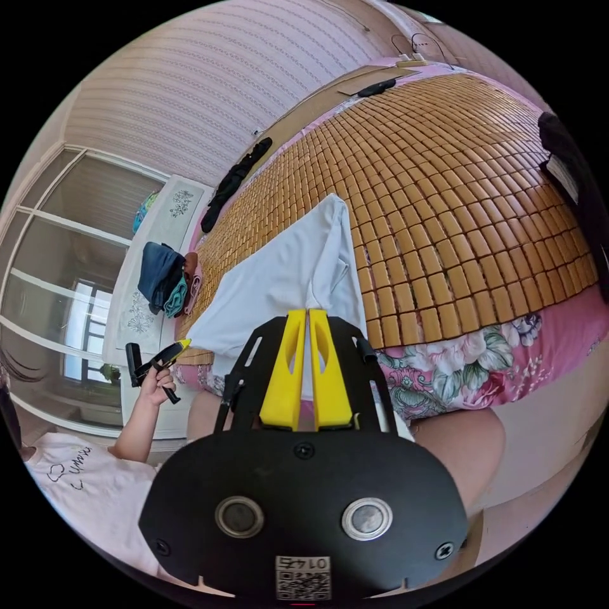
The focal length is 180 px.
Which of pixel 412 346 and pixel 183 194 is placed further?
pixel 183 194

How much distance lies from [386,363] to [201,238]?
4.786 ft

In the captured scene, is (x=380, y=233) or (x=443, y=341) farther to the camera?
(x=380, y=233)

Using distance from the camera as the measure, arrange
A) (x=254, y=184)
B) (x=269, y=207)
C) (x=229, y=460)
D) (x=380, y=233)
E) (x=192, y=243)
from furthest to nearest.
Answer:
(x=192, y=243), (x=254, y=184), (x=269, y=207), (x=380, y=233), (x=229, y=460)

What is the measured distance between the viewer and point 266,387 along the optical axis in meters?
0.07

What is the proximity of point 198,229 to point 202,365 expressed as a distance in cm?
126.0

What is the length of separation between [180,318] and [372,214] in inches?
47.91

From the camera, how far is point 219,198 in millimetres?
932

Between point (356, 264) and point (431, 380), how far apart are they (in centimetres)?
19.1

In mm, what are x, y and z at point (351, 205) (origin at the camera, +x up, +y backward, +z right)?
(193, -287, 87)

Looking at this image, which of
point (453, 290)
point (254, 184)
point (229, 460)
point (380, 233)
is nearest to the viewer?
point (229, 460)

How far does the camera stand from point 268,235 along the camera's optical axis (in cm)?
47.9

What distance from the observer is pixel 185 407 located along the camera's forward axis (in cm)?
111.2

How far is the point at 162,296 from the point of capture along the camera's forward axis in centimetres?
70.0

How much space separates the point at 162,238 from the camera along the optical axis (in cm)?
115.5

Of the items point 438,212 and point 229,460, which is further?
point 438,212

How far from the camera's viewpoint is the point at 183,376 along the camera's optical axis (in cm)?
80.6

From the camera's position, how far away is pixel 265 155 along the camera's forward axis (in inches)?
30.19

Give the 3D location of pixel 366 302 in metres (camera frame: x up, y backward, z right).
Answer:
(0.012, -0.238, 0.087)

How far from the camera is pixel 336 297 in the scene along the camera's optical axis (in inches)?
9.80

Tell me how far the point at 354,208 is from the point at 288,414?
0.33 m

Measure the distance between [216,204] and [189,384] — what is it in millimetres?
1084

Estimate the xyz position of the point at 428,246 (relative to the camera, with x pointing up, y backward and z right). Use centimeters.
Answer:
(8.5, -19.2, 16.5)
